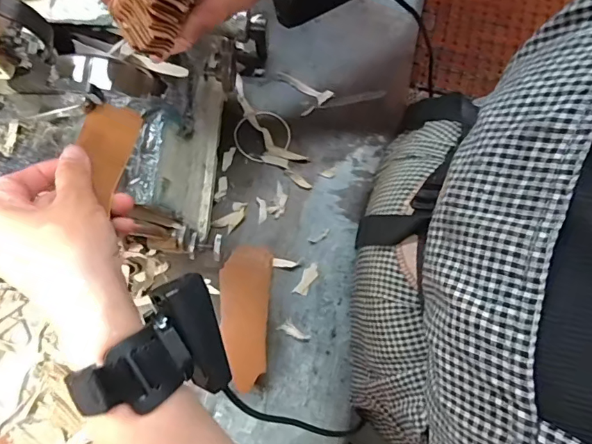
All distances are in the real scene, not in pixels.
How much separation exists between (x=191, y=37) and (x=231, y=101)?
0.519ft

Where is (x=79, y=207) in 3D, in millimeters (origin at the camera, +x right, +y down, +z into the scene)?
(-118, -8, 246)

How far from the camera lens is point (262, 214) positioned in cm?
44.7

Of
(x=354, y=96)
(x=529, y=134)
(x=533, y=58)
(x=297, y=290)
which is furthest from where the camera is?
(x=354, y=96)

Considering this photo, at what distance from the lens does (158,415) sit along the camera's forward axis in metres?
0.217

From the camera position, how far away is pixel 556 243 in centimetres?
18.0

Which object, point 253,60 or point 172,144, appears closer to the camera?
point 172,144

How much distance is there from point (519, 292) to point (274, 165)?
0.306 meters

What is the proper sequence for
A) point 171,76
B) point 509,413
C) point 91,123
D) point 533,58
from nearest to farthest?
1. point 509,413
2. point 533,58
3. point 91,123
4. point 171,76

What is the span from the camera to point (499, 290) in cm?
19.0

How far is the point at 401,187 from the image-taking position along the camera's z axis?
32.8cm

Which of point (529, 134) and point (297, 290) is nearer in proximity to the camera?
point (529, 134)

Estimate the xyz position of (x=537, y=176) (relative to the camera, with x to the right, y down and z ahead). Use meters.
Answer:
(0.102, -0.019, 0.194)

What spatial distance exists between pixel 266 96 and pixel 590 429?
1.302 feet

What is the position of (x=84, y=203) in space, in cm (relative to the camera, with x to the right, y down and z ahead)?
(-11.8, -1.0, 25.0)

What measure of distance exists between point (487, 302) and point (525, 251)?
1.03 inches

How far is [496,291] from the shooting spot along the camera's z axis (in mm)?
191

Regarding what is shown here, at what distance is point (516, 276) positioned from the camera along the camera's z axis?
187mm

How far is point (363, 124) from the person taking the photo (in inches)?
18.46

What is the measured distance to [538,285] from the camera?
0.591ft

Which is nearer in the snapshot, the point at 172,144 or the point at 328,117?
the point at 172,144

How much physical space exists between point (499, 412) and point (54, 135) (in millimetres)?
312

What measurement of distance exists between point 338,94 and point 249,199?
0.145 meters
